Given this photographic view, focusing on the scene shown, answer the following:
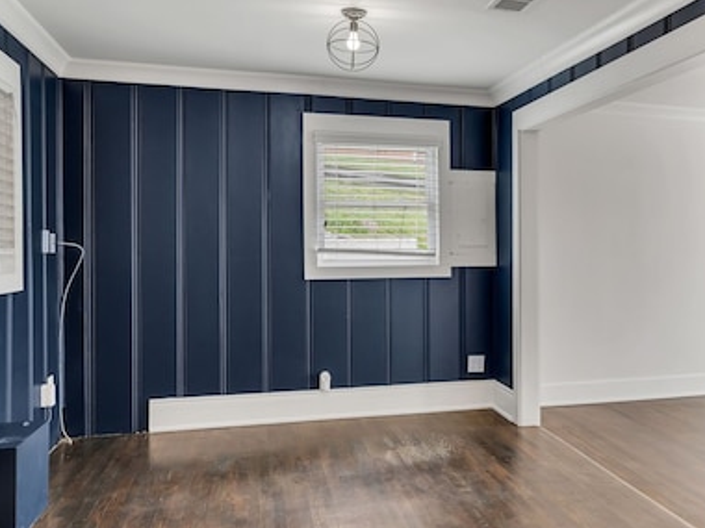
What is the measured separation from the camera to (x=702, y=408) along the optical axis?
475 cm

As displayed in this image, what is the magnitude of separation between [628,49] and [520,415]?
101 inches

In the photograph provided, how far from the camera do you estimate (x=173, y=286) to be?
454 cm

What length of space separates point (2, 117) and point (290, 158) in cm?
183

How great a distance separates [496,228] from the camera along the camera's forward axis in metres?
4.89

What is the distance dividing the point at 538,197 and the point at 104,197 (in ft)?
9.97

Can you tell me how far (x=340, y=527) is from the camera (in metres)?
2.94

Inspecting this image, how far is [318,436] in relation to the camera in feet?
14.2

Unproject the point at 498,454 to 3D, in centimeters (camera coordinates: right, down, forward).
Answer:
(89, 116, 382)

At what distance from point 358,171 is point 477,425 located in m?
2.03

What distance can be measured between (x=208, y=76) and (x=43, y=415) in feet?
7.82

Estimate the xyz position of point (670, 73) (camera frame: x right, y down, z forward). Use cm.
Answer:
(149, -90, 279)

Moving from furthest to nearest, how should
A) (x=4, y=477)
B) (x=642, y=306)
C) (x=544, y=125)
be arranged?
(x=642, y=306) > (x=544, y=125) > (x=4, y=477)

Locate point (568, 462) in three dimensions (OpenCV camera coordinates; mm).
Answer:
(1283, 1174, 3665)

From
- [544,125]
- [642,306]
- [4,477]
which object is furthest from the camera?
[642,306]

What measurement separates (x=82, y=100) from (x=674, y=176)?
460 centimetres

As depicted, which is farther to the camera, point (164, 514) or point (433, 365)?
point (433, 365)

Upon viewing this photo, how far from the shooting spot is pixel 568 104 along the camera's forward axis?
3.69 m

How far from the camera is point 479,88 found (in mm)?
4738

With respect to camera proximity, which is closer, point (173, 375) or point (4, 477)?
point (4, 477)

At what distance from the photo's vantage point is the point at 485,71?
426cm

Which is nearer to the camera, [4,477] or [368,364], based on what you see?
[4,477]

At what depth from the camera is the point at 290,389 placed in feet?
15.4
